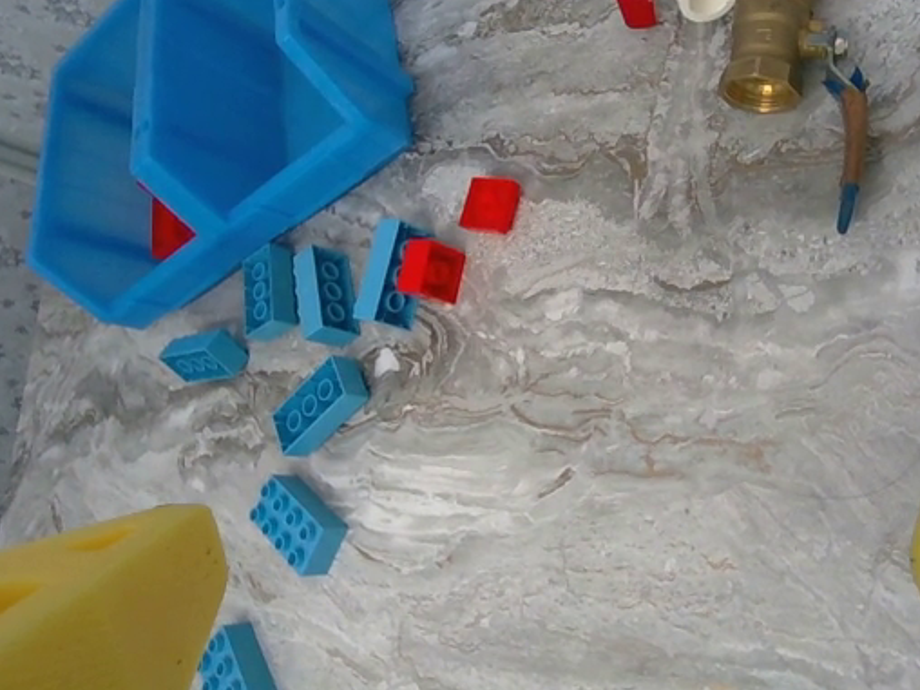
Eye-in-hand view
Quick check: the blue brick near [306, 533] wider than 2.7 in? No.
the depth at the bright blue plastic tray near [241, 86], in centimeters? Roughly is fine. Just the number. 56
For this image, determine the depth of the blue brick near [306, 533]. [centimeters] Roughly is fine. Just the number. 41
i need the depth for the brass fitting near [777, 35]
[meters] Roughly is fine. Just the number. 0.32
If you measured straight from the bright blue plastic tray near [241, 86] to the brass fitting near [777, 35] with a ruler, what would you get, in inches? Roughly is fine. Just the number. 17
